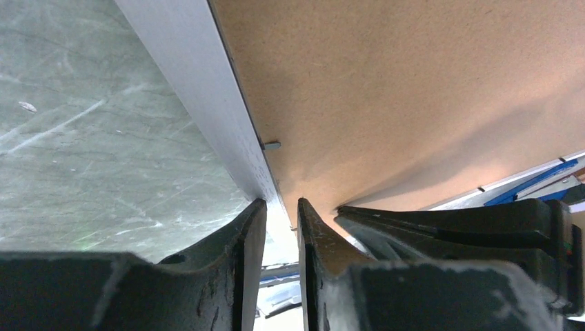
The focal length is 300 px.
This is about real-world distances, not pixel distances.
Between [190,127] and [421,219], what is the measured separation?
0.511ft

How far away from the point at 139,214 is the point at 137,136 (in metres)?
0.066

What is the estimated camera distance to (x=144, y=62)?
80 millimetres

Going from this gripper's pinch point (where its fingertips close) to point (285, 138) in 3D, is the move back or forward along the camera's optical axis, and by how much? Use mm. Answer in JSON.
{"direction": "back", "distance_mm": 27}

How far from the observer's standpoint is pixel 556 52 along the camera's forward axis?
12.9 cm

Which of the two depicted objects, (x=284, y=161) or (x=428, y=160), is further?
(x=428, y=160)

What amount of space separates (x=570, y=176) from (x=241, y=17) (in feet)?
1.935

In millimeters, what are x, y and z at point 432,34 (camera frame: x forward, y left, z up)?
(94, -45, 42)

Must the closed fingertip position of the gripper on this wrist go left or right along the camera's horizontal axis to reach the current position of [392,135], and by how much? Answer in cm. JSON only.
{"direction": "right", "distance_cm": 5.6}

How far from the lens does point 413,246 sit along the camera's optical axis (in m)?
0.184

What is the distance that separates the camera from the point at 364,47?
3.57 inches

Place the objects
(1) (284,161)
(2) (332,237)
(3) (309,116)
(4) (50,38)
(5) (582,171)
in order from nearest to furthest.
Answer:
(4) (50,38), (2) (332,237), (3) (309,116), (1) (284,161), (5) (582,171)

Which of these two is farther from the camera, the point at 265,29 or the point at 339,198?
the point at 339,198

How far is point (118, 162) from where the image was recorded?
11.3cm

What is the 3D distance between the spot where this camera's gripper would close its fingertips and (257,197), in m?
0.020

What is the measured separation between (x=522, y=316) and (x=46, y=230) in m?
0.176

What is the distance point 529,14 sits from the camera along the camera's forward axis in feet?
0.326

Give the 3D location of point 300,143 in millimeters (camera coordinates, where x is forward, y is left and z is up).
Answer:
(128, -4, 10)

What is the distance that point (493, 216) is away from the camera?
0.170 m

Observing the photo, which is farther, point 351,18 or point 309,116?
point 309,116

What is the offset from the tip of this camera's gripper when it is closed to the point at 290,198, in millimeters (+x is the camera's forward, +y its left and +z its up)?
(30, -5, -2)

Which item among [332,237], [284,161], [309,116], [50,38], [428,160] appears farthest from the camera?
[428,160]

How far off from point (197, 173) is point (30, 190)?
0.061m

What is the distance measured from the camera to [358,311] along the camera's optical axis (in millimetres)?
36

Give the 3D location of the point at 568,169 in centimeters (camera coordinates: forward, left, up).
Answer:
(46.2, -43.5, -0.3)

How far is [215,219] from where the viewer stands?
19.4 centimetres

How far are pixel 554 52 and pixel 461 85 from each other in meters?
0.043
